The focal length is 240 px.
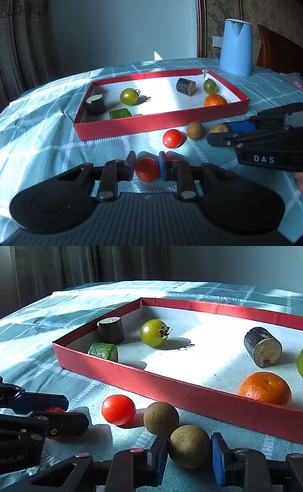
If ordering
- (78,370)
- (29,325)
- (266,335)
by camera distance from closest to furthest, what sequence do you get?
(266,335), (78,370), (29,325)

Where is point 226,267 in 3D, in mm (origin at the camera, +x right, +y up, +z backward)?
(351, 505, -1109)

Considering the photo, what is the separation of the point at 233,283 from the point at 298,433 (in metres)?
1.116

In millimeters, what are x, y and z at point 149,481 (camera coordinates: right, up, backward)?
(-2, -46, -94)

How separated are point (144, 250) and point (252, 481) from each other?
1362mm

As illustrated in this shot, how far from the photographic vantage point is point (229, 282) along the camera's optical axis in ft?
3.716

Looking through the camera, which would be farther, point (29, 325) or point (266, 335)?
point (29, 325)

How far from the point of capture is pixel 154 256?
1316 mm

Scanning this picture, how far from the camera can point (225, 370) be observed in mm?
250

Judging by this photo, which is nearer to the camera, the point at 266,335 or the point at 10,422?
the point at 10,422

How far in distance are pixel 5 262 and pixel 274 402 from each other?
1063 millimetres

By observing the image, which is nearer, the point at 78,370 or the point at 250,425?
the point at 250,425

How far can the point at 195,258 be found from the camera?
1205mm

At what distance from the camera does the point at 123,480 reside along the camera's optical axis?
0.072m

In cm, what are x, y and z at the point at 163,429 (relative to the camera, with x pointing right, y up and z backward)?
(0.8, -4.4, -17.6)

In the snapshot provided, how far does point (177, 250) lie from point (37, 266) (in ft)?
2.452

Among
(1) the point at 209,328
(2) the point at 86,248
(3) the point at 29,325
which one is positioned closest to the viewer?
(1) the point at 209,328

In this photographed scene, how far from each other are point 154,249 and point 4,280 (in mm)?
829

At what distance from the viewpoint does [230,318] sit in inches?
12.99

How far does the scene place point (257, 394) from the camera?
0.165 m

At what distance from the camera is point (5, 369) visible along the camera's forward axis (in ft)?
1.046

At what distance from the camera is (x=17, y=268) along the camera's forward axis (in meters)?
0.816

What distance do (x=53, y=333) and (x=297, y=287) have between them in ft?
3.212
